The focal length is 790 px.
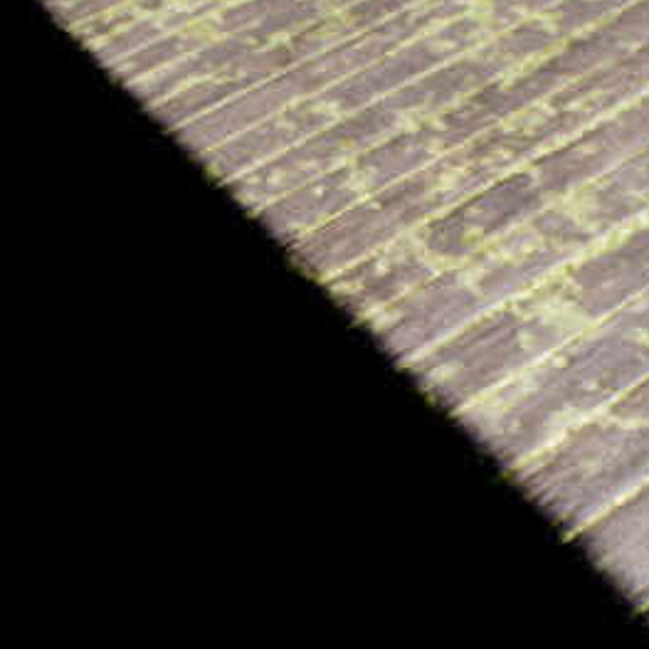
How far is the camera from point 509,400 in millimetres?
2648

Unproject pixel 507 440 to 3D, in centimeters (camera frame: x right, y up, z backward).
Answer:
(56, -36, -256)

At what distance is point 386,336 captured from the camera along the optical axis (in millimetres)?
2850

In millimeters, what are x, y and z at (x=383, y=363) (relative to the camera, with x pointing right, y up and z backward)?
(190, -136, -2776)

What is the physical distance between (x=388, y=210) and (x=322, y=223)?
0.27 meters

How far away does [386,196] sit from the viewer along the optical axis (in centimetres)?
331

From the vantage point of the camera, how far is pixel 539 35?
390 cm

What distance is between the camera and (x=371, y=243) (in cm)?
315

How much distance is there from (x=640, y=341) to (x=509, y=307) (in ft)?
1.40

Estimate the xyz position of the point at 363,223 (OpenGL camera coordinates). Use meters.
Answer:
(0.14, 0.40, -3.22)

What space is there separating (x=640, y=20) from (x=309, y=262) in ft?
6.72

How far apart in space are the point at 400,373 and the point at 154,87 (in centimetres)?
215

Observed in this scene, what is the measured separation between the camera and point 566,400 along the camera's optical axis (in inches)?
104

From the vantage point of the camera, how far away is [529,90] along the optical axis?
3653 millimetres

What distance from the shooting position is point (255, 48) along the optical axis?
13.4 ft

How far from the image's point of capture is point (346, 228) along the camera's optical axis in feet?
10.5

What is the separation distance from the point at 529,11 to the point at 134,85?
1.98 m
